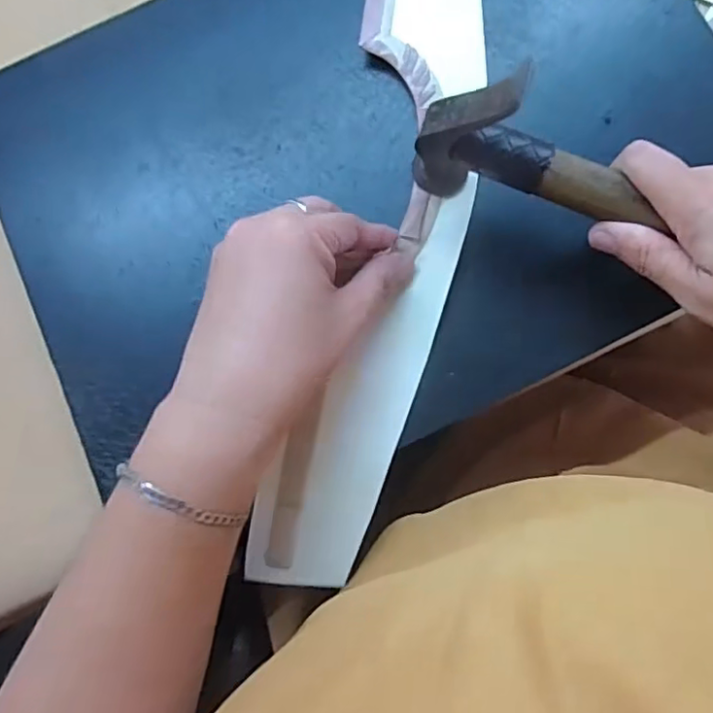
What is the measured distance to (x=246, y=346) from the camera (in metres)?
0.253

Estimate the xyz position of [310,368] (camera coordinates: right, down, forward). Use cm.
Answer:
(-1.9, 0.4, 26.3)

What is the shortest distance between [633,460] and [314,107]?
0.957 feet

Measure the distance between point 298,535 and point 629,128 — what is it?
11.07 inches

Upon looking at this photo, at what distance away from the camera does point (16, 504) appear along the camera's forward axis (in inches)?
15.62

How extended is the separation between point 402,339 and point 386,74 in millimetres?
153

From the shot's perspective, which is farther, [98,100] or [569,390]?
[569,390]

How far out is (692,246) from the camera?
0.237 m

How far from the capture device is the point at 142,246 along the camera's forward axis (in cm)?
34.5

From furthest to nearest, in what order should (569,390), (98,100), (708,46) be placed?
(569,390), (98,100), (708,46)

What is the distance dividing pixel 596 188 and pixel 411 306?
111mm

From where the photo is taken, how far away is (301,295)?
25.9 centimetres

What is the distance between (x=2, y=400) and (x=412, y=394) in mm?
270

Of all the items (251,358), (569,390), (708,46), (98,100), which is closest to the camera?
(251,358)

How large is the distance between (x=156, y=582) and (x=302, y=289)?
125mm

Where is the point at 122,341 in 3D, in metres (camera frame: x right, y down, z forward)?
(-0.126, -0.010, 0.347)

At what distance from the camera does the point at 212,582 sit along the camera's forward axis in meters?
0.268

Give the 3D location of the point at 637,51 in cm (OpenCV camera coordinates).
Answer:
(15.8, -17.1, 30.9)

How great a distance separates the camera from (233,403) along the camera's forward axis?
0.251 meters

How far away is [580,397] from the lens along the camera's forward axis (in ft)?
1.335

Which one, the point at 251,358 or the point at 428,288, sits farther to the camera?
the point at 428,288

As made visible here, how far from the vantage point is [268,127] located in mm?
341
